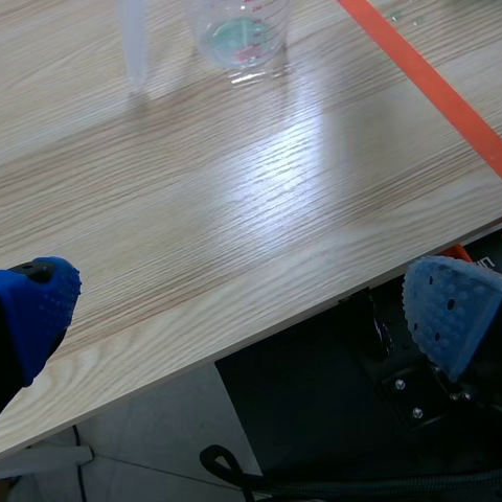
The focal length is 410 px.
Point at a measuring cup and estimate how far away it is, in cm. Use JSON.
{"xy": [240, 33], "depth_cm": 29.0}
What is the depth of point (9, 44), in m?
0.37
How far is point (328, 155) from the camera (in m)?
0.28
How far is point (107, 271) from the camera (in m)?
0.27
